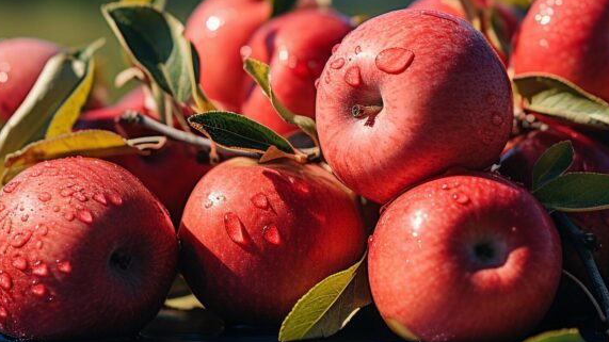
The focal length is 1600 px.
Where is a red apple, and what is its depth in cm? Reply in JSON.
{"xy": [75, 254], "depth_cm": 56.7}
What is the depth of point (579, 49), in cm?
64.1
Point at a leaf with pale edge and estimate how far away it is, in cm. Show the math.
Position in the image: (78, 147)
Endpoints: (5, 160), (165, 137)
Apparent span = √((165 - 5)² + (160 - 137)²) = 162 px
Actual span ≈ 6.3 cm
Distance = focal length × actual span / apparent span = 1600 × 6.3 / 162 = 62.2 cm
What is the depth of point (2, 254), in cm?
57.2
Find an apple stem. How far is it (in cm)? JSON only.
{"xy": [605, 298], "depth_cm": 56.3}
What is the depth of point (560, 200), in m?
0.59
